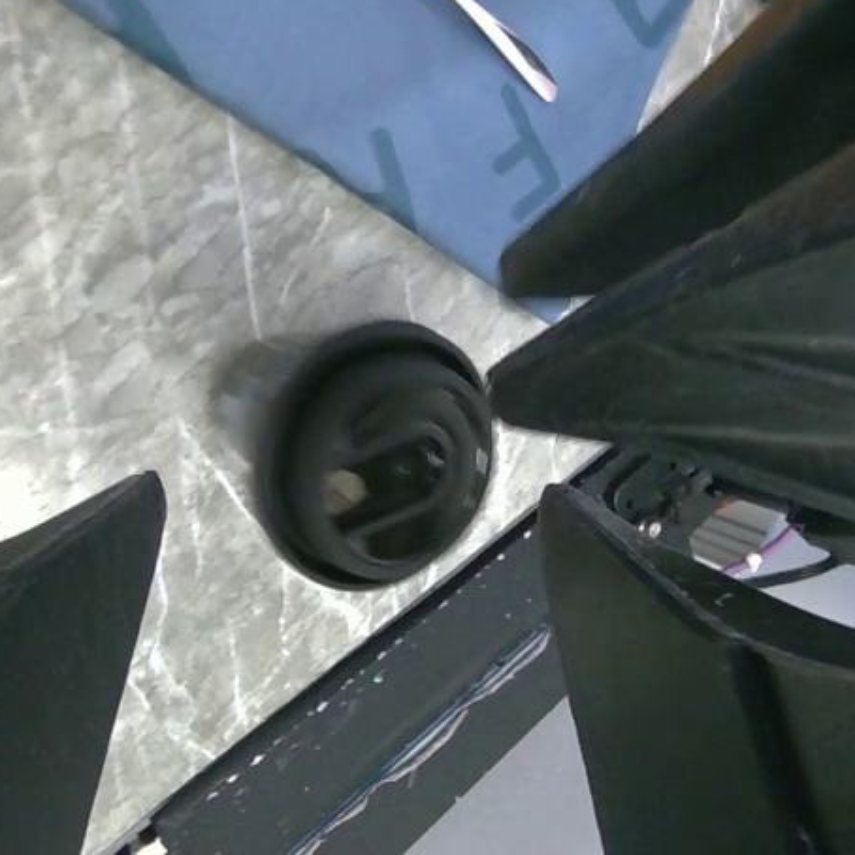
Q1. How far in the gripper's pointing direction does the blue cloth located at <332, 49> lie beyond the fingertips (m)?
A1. Approximately 0.218m

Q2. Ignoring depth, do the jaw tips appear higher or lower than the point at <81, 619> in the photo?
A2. Higher

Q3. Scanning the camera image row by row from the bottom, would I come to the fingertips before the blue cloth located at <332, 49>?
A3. Yes

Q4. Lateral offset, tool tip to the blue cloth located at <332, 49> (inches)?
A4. 0.6in left

